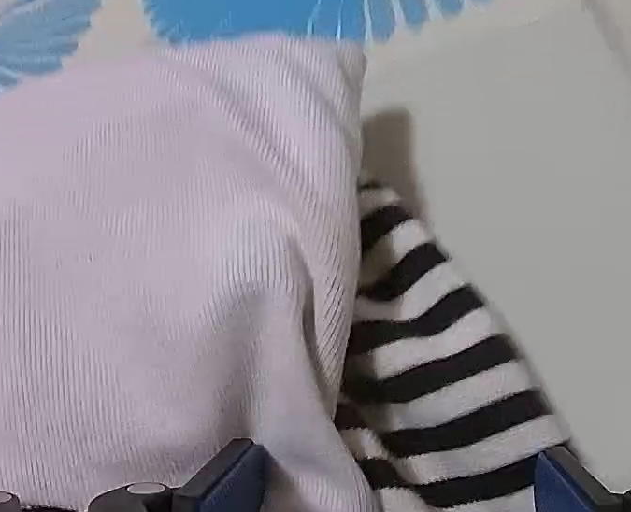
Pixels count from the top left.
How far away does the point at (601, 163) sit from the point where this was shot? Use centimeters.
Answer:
20.6 cm, roughly.
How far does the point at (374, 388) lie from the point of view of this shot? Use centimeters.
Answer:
Estimated at 17.1 cm.
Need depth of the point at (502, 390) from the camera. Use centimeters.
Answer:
About 17.1 cm from the camera.
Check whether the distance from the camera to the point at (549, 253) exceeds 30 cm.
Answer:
No
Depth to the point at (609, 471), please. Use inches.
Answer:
Close to 6.5 in.
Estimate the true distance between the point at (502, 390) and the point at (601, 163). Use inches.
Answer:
Looks like 3.3 in.
